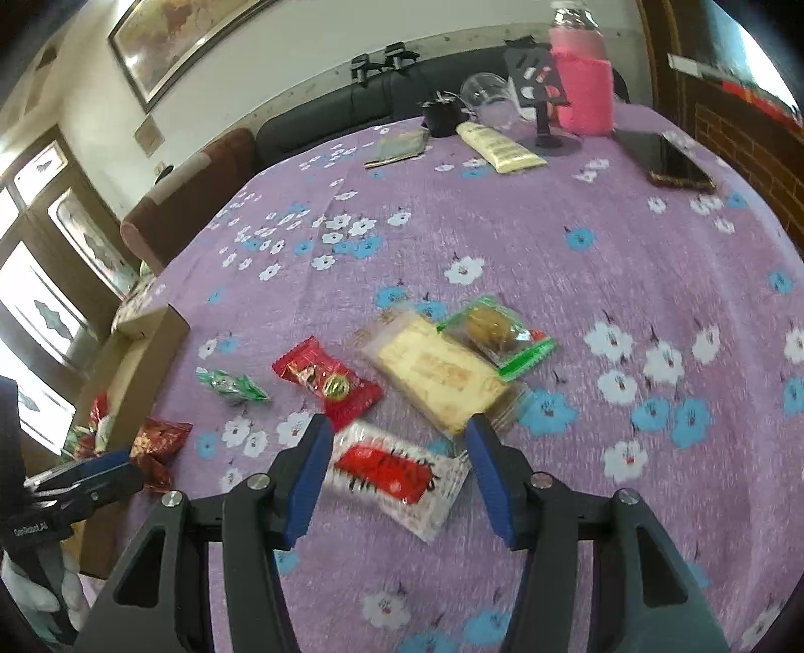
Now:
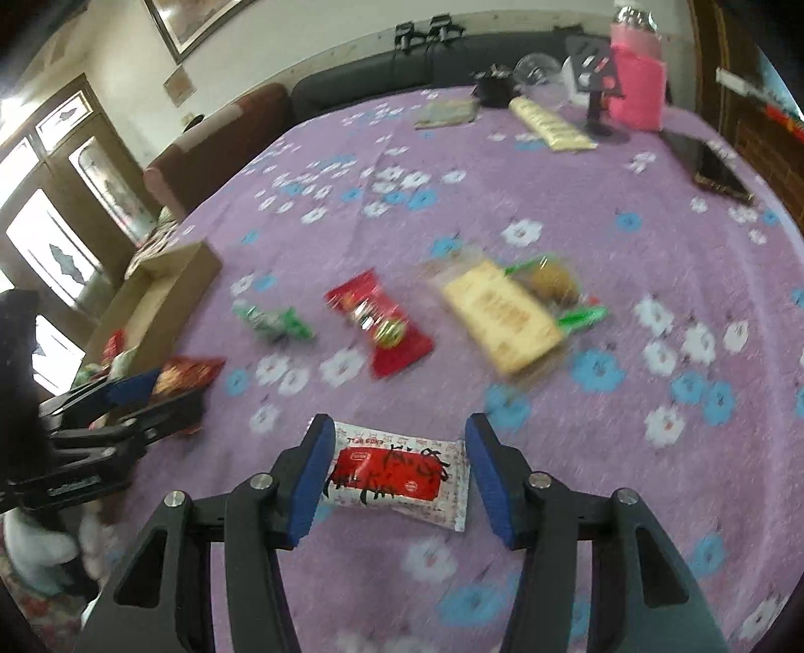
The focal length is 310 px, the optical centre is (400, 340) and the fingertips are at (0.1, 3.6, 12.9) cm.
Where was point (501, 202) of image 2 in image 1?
[446, 239]
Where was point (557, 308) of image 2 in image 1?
[497, 356]
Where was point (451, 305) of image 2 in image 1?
[388, 373]
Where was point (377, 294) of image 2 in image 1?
[321, 356]
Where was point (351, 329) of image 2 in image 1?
[302, 391]
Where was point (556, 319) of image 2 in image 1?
[498, 368]
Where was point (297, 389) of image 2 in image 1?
[258, 451]
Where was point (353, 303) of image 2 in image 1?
[299, 368]
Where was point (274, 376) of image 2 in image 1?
[238, 440]
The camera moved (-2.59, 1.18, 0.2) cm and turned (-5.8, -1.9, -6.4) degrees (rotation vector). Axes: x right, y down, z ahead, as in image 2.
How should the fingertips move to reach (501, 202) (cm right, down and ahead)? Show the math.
Match in image 1: (446, 239)
Lens distortion: too large to triangulate
Depth ≈ 20.6 cm
Right of the camera ≈ 7.5 cm
Down from the camera ≈ -10.3 cm
From the fingertips = (right, down, depth) - fingertips = (7.5, -10.3, 20.6) - (0.1, 3.6, 12.9) = (7.4, -13.9, 7.7) cm
If I closed now, would that point be between the fingertips? no
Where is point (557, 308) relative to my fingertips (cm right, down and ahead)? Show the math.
Match in image 1: (497, 356)
Lens distortion: too large to triangulate
Depth ≈ 13.4 cm
Right of the camera ≈ 7.5 cm
Down from the camera ≈ -1.5 cm
From the fingertips = (right, down, depth) - fingertips = (7.5, -1.5, 13.4) - (0.1, 3.6, 12.9) = (7.4, -5.1, 0.5) cm
If I closed now, would that point be between the fingertips? no
